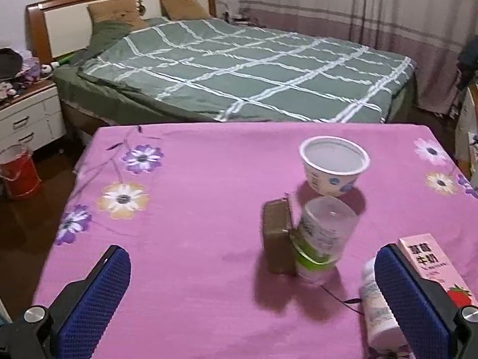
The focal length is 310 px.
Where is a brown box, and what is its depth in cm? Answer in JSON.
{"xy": [278, 244], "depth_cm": 26.5}
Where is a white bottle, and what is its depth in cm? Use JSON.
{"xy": [376, 304], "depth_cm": 23.0}
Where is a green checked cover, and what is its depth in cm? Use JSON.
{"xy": [242, 72], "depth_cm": 146.4}
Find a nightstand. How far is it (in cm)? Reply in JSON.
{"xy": [20, 122], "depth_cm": 144.9}
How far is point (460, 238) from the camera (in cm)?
33.2
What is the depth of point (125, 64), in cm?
157.8
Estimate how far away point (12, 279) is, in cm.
100.4
